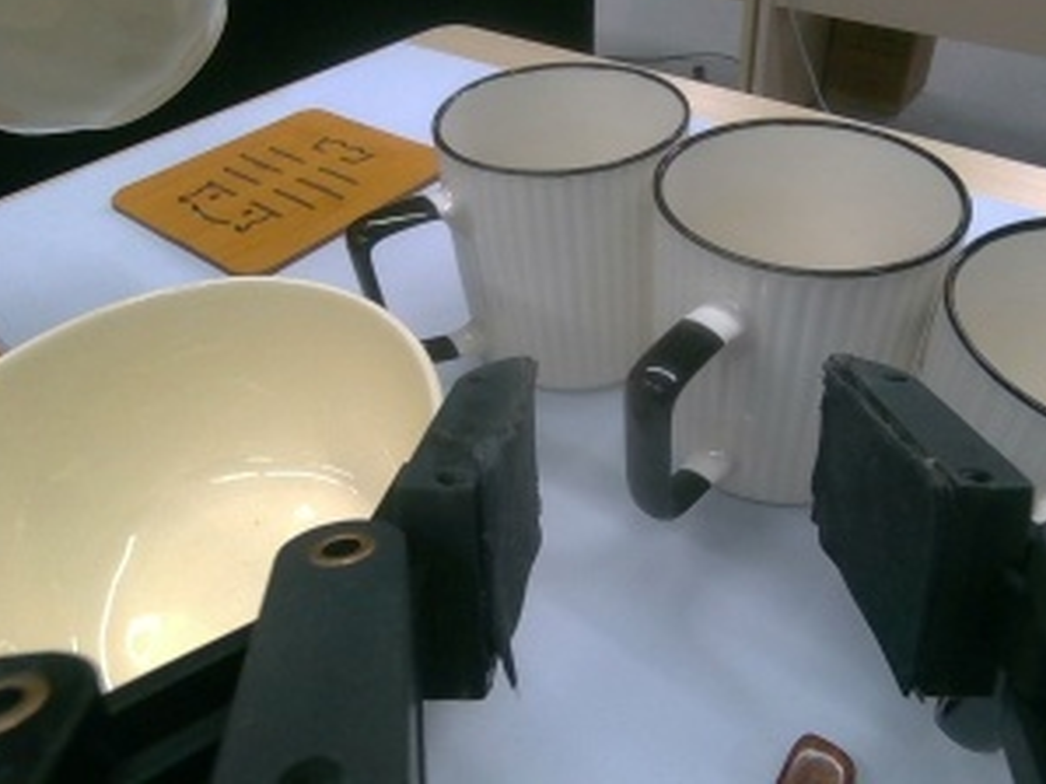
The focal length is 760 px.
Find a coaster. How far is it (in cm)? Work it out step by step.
Position in the image: (253, 201)
Opposite edges: (172, 240), (407, 140)
Size in the image = sqrt((407 - 172)^2 + (240 - 140)^2) = 255 px
Real size: about 14.1 cm
Distance from the camera = focal length * real size / size in the image = 760 * 14.1 / 255 = 42.0 cm
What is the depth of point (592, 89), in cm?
28.9
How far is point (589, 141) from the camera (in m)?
0.298
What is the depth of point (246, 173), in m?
0.430
